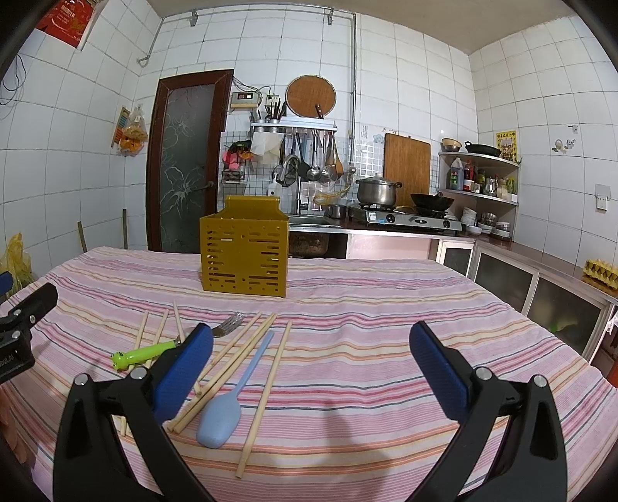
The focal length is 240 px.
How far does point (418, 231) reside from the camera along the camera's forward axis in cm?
126.6

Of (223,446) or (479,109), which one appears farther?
(479,109)

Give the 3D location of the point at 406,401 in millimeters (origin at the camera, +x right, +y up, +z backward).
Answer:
(89, -138, -177)

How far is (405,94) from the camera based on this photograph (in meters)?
1.53

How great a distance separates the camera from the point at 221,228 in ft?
1.20

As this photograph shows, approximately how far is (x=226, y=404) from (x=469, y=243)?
159.6 cm

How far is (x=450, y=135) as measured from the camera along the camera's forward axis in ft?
5.47

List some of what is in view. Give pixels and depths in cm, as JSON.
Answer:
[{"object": "tablecloth", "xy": [366, 347], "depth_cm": 26.6}, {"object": "steel pot", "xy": [377, 190], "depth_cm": 131.0}, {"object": "green frog-handled spoon", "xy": [142, 353], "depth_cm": 19.0}, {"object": "metal fork", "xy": [230, 324], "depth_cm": 29.3}, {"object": "light blue spoon", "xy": [228, 405], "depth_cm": 15.9}, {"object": "gold slotted utensil holder", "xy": [244, 256], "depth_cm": 38.0}]

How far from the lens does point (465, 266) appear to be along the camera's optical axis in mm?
1341

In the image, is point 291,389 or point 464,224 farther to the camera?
point 464,224

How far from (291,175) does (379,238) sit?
706 millimetres

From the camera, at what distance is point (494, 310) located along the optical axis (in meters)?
0.32

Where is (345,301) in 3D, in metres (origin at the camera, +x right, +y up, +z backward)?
(0.059, -0.078, -0.384)

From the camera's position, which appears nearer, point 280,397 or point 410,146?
point 280,397

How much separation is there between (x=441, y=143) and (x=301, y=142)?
1.22m

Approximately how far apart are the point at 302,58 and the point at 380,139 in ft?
2.93

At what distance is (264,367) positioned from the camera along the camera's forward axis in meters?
0.22

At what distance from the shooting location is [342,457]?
4.94 inches
